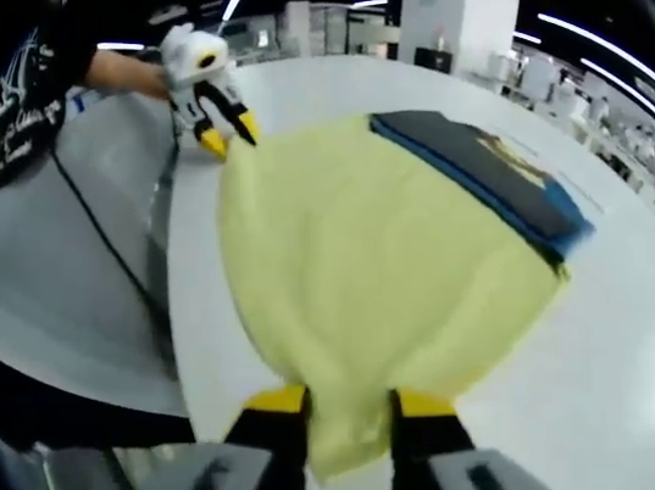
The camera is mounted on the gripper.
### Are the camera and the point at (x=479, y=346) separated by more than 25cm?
No

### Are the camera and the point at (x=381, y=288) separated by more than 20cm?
No

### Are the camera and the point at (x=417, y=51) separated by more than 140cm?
Yes

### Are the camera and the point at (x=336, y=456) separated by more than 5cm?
Yes

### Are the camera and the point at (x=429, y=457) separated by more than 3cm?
Yes

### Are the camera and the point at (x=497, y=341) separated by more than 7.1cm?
Yes

